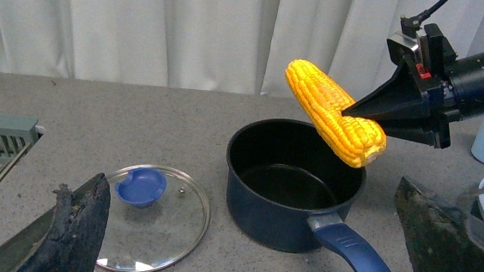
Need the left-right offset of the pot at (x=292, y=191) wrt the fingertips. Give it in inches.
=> right 3.7 in
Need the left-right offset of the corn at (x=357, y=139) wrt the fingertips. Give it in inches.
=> right 4.6 in
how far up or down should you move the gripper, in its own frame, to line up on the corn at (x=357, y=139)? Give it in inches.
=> down 4.0 in
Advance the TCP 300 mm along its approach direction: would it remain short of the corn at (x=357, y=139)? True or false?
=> false
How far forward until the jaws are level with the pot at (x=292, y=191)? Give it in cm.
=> 29.4 cm
